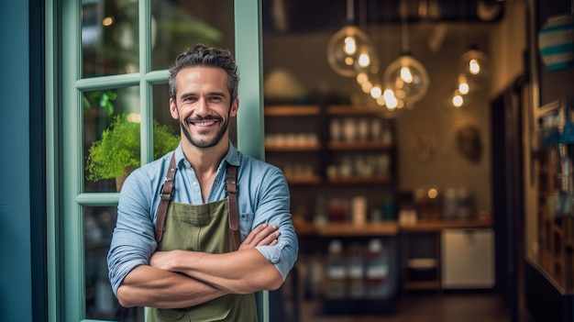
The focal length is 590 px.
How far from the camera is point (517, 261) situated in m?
6.00

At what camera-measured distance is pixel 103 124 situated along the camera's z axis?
2.33 metres

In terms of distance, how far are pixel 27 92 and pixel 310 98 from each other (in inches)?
230

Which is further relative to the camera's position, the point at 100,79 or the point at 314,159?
the point at 314,159

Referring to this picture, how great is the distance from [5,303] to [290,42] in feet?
21.2

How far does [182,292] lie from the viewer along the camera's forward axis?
176 cm

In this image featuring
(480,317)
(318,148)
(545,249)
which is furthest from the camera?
(318,148)

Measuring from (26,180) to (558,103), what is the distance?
3.52 metres

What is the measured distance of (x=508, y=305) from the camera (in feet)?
22.8

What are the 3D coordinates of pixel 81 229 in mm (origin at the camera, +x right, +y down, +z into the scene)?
(-821, 274, 2369)

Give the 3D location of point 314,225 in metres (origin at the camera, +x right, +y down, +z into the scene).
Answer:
(0.34, 0.80, 7.44)

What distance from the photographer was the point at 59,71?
2402 millimetres

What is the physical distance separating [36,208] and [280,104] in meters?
5.81

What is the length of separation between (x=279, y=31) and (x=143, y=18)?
597cm

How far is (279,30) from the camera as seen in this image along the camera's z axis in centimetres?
801

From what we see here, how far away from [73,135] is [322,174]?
581 cm

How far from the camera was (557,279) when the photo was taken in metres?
4.61

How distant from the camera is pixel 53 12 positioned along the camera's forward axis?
2385 millimetres

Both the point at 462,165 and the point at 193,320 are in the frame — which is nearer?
the point at 193,320

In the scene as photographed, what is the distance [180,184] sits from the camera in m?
1.93

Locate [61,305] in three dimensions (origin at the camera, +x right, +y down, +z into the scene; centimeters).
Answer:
(-91, 59, 241)

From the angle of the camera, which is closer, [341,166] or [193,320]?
[193,320]

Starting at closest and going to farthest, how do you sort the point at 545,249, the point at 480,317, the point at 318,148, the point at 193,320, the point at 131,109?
1. the point at 193,320
2. the point at 131,109
3. the point at 545,249
4. the point at 480,317
5. the point at 318,148
